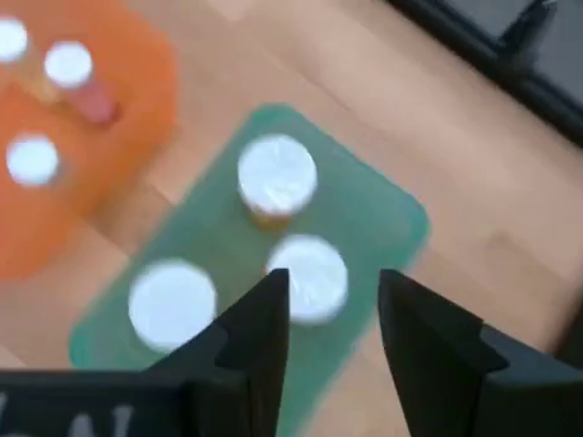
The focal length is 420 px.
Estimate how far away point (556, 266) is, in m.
0.337
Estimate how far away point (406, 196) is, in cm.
32.9
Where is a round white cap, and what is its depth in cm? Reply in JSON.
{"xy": [276, 164], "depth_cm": 24.6}
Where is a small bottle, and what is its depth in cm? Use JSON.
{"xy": [69, 64], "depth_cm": 24.3}
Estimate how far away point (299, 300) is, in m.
0.227
